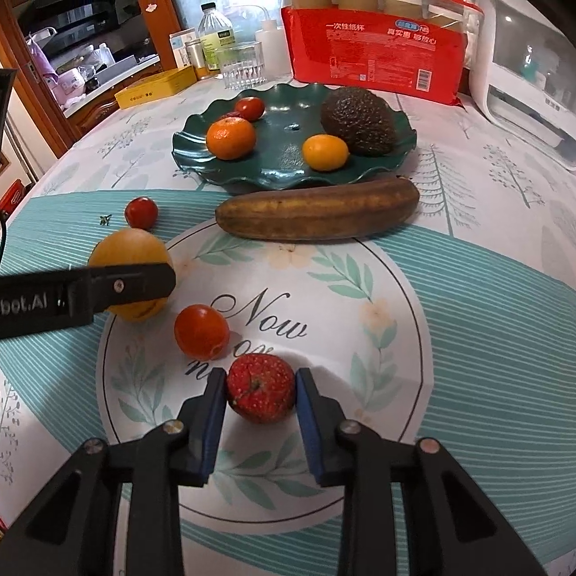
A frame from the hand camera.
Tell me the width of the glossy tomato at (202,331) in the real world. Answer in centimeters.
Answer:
3.0 centimeters or so.
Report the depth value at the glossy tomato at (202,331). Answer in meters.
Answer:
I'd estimate 0.129 meters.
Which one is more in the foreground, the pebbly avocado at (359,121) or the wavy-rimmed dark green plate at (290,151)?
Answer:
The pebbly avocado is nearer the lens.
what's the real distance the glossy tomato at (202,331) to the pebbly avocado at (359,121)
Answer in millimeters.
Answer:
My estimate is 195 millimeters.
